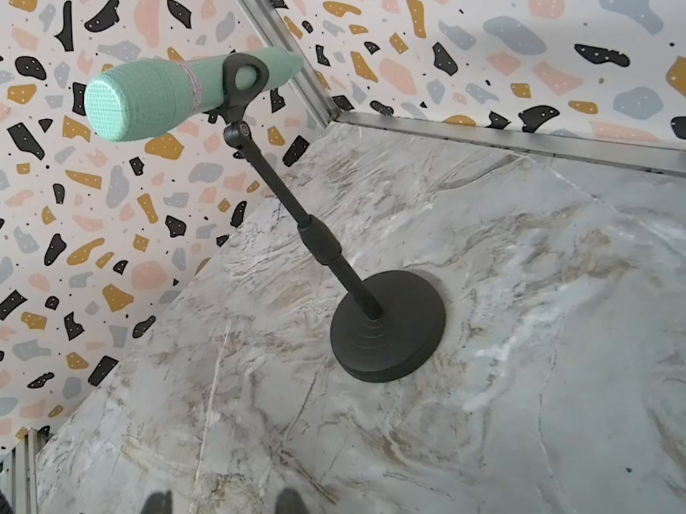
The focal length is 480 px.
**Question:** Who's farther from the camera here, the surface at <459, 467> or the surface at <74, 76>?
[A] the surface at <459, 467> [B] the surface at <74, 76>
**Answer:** B

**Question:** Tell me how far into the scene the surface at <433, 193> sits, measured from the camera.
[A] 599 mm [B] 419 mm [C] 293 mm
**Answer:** A

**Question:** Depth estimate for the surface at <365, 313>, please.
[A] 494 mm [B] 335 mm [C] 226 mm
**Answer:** A

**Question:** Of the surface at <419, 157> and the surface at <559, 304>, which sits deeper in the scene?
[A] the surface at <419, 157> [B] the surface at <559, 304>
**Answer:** A

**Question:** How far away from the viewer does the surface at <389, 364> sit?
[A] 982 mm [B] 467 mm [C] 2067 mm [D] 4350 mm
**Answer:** B

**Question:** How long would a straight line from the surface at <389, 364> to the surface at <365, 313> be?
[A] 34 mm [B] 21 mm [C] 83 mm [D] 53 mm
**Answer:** D

